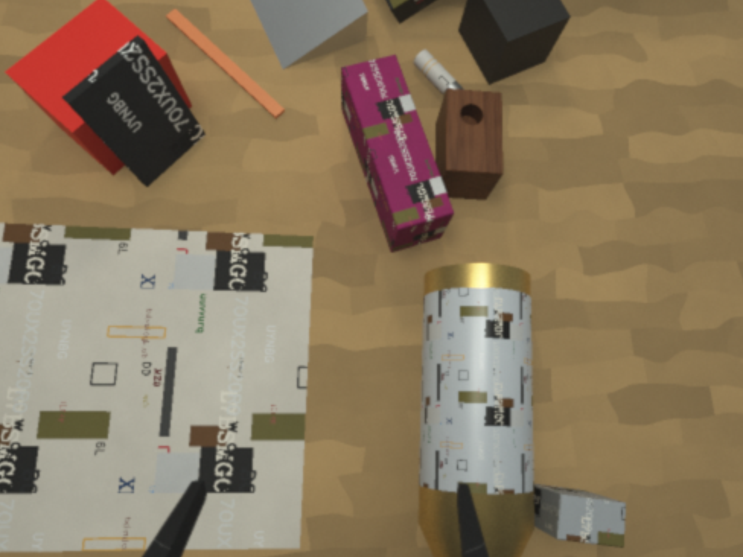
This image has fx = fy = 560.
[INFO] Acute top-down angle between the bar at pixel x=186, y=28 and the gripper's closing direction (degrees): 42
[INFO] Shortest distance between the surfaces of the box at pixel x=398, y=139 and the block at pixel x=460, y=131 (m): 0.007
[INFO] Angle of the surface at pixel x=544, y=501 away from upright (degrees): 0
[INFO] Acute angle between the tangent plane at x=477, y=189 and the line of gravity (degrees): 0
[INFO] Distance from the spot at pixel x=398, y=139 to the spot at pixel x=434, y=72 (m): 0.093
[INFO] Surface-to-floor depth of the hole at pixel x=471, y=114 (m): 0.016
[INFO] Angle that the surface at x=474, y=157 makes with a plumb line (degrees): 90
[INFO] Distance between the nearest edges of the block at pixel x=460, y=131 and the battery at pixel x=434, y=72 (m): 0.010
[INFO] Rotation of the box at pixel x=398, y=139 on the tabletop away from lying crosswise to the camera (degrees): 72
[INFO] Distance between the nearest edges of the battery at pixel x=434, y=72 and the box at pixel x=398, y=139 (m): 0.031
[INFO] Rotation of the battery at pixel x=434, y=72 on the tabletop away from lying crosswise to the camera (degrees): 48
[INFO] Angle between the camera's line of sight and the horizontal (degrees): 76
